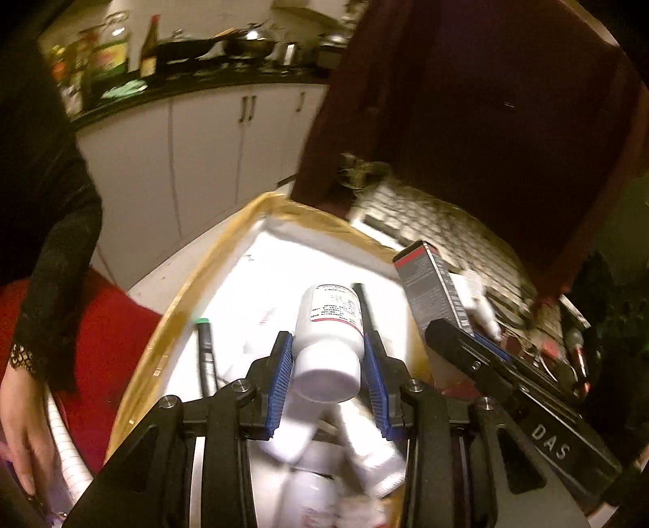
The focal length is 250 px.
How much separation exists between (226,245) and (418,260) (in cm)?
14.3

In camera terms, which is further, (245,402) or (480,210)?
(480,210)

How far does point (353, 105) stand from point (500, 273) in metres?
0.32

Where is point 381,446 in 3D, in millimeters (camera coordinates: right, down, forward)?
(36, 111, 130)

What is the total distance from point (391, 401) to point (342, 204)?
30.0 cm

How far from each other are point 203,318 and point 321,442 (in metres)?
0.13

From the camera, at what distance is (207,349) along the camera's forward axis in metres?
0.16

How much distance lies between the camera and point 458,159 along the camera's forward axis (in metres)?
0.29

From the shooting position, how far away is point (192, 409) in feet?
0.21

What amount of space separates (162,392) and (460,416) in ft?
0.56

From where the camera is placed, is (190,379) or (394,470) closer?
(394,470)

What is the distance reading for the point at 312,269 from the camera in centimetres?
25.1

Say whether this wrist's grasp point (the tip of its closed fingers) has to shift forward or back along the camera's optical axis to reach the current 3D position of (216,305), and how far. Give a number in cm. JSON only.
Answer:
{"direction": "forward", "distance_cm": 6.2}

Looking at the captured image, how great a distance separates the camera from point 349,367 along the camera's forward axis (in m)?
0.09

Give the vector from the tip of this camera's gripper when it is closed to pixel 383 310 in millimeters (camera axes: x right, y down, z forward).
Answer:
(59, 2, 115)

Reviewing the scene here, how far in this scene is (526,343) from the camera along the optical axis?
0.28m

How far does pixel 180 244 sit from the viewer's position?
3.371ft

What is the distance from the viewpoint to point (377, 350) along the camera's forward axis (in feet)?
0.32

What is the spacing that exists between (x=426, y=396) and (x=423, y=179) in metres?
0.33

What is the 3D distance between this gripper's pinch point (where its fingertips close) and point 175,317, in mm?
96

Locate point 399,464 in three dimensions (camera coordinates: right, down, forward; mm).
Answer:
(48, 123, 121)

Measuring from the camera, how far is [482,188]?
30.4 cm

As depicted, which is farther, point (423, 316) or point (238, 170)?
point (238, 170)

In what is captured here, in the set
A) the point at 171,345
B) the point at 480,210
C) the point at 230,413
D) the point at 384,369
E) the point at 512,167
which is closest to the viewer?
the point at 230,413

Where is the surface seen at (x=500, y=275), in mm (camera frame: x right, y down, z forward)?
(270, 1, 316)

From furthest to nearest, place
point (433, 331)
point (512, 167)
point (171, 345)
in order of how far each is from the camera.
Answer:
point (512, 167)
point (171, 345)
point (433, 331)

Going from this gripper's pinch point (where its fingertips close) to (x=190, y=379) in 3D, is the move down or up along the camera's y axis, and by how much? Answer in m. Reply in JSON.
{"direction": "down", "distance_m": 0.041}
